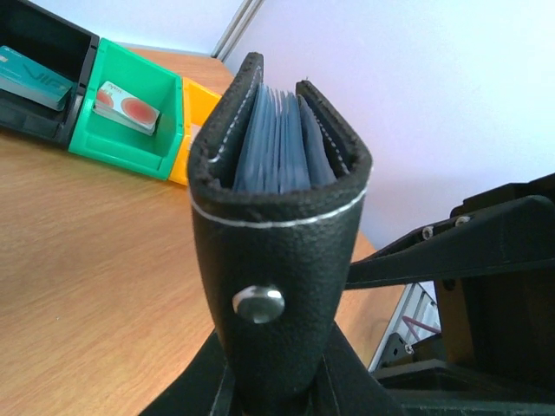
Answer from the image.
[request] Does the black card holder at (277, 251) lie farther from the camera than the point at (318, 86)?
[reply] No
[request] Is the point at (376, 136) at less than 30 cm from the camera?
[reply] No
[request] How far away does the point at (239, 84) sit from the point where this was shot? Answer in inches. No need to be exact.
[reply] 3 in
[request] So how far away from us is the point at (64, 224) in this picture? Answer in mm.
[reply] 365 mm
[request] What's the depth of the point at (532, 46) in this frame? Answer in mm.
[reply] 554 mm
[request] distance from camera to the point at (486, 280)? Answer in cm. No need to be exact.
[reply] 14 cm
